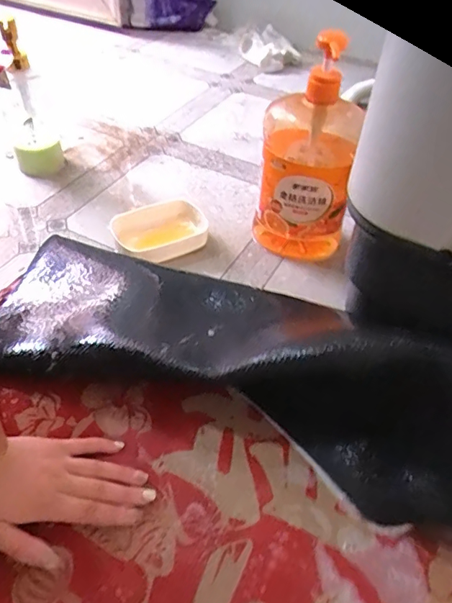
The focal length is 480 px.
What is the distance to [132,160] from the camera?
0.824 m

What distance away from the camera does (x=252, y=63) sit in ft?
3.769

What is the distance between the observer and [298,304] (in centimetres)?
52.4

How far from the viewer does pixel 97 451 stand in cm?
43.7

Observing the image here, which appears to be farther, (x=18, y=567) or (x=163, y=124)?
(x=163, y=124)

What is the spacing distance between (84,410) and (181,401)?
9.5 cm

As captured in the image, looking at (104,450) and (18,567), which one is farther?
(104,450)

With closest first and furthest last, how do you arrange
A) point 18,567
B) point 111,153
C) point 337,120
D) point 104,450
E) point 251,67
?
point 18,567 → point 104,450 → point 337,120 → point 111,153 → point 251,67

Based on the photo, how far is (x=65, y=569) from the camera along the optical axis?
376mm

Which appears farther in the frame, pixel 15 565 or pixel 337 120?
pixel 337 120

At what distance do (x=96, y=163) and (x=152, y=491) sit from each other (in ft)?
1.878

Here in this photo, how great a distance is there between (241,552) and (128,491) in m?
0.106

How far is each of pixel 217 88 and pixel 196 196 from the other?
386 millimetres

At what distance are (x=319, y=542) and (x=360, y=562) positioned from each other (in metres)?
0.035

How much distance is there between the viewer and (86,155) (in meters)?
0.815

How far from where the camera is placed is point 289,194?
0.600 metres

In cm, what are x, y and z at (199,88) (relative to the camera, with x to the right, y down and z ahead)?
(-5.6, -45.4, 102.9)

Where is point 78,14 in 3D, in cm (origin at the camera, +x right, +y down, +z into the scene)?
(-36.7, -71.6, 120.2)

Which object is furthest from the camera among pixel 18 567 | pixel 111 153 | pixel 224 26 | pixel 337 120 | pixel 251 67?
pixel 224 26

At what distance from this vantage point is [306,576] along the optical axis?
1.255 ft

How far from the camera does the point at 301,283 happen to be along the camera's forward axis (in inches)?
24.81

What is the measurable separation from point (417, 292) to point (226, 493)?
0.245 metres

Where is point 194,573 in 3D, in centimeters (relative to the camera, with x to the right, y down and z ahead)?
(-2.5, 21.3, 37.7)
